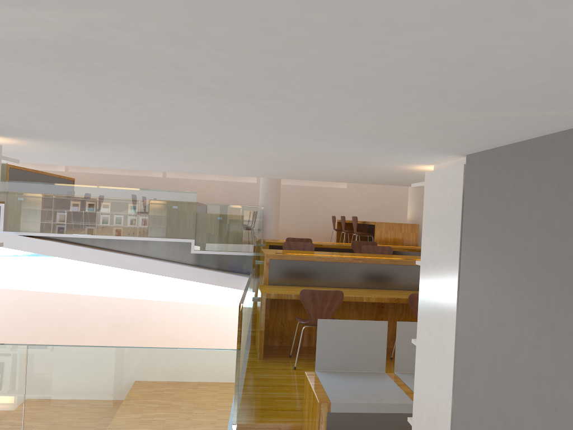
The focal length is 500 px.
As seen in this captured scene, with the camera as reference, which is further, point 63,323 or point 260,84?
point 63,323

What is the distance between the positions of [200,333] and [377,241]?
5413 millimetres

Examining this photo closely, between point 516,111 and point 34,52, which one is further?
point 516,111

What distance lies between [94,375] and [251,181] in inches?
367

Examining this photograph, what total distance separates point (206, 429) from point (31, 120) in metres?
2.20

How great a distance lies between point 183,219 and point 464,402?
22.2 ft

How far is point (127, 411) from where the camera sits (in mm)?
2926

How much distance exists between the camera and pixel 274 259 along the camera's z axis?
5056 mm

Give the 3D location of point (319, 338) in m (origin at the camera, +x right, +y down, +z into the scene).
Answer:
(0.21, 0.78, 3.15)

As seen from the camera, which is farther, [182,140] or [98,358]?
[98,358]

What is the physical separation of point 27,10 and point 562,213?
45.1 inches

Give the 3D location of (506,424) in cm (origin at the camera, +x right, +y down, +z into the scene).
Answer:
(60, 57, 135)

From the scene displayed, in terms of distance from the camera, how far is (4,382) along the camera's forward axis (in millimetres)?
2853

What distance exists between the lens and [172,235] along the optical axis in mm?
7920

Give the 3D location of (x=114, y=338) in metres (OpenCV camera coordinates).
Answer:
(-3.99, 2.86, 11.50)

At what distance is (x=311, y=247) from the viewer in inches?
236

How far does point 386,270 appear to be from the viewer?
5.18m

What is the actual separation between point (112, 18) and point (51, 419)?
2904mm

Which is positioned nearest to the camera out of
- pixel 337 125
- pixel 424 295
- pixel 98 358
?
pixel 337 125

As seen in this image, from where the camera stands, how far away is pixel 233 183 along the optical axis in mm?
11775

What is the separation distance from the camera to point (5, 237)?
743 centimetres

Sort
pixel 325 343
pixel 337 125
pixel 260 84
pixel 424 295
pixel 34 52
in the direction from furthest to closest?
pixel 325 343 → pixel 424 295 → pixel 337 125 → pixel 260 84 → pixel 34 52

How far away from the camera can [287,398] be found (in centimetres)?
357
